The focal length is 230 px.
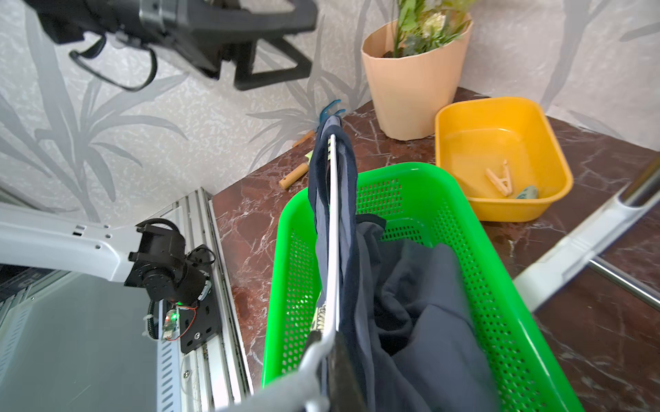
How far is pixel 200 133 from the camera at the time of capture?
595 mm

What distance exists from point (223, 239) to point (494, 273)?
1.612 feet

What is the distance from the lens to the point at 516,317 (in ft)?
0.690

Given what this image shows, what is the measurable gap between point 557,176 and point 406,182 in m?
0.205

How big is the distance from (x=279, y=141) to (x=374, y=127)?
0.283 metres

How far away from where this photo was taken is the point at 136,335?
0.433 m

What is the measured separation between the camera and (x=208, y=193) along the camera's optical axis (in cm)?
69.0

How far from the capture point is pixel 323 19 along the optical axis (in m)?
0.580

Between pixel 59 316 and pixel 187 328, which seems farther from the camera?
pixel 59 316

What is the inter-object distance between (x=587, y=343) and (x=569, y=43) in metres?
0.462

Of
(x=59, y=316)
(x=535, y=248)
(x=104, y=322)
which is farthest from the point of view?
(x=59, y=316)

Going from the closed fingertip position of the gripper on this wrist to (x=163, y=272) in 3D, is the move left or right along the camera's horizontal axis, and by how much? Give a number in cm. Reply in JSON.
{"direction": "left", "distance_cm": 23.5}

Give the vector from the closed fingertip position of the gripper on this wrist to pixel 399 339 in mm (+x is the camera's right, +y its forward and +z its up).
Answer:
(86, 167, -88)

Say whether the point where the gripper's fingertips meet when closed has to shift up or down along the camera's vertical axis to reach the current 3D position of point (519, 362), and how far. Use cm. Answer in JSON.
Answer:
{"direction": "down", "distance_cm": 7.9}

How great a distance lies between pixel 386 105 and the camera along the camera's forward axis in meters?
0.486

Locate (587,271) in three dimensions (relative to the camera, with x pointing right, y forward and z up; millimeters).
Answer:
(342, 299, -77)

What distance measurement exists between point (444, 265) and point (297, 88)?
564 millimetres

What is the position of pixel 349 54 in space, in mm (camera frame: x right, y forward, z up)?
(76, 654, 403)

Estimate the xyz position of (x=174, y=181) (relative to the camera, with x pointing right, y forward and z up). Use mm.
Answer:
(-403, 630, 65)

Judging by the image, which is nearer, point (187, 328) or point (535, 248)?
point (535, 248)

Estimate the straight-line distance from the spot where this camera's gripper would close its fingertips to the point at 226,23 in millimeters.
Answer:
169

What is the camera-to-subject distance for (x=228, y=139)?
0.634m

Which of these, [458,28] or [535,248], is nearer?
[535,248]

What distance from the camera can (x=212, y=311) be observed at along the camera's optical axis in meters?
0.409

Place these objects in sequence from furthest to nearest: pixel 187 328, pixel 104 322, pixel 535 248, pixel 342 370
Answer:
pixel 104 322 > pixel 187 328 > pixel 535 248 > pixel 342 370

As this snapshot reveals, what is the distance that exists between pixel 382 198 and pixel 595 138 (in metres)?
0.390

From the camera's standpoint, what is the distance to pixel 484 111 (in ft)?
1.512
